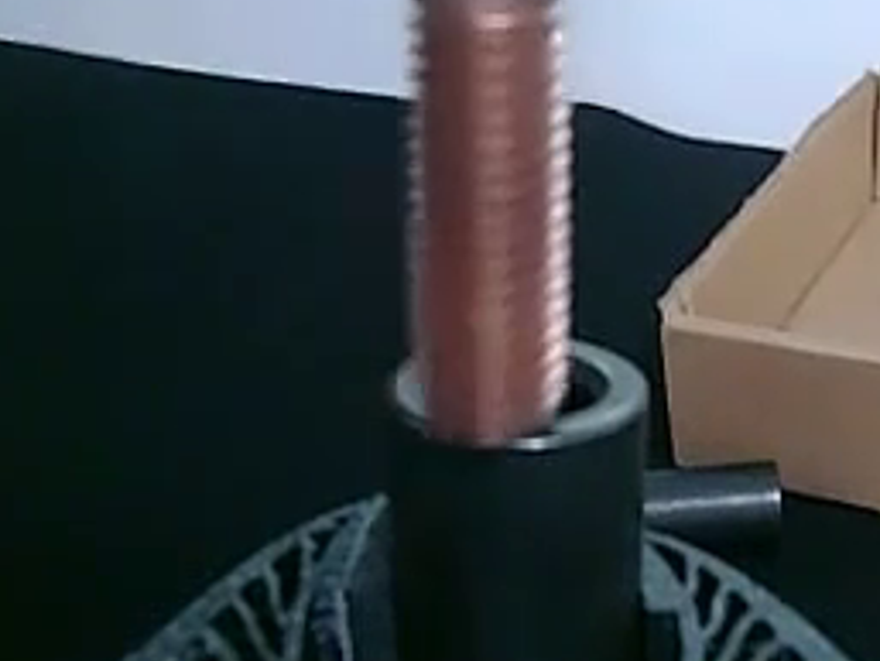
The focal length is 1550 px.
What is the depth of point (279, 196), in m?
0.403
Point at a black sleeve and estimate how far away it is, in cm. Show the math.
Position in the image: (522, 635)
Endpoints: (391, 604), (640, 607)
Apparent size = √((640 - 391)² + (607 - 604)²) = 249 px
Real size ≈ 1.8 cm
Depth = focal length · real size / apparent size = 1550 · 1.8 / 249 = 11.2 cm
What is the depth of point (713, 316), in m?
0.279
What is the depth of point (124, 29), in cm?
47.1
